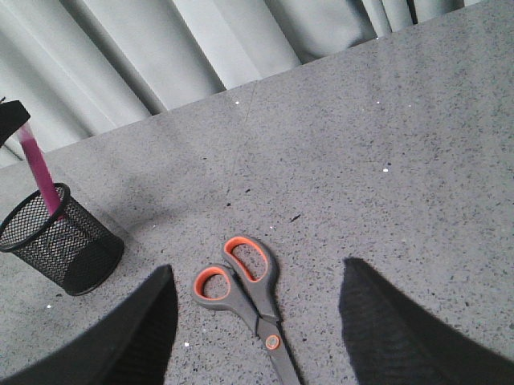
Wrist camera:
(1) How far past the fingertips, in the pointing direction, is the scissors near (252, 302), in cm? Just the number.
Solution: 17.1
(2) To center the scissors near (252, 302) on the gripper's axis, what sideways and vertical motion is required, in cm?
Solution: left 0.4; down 13.5
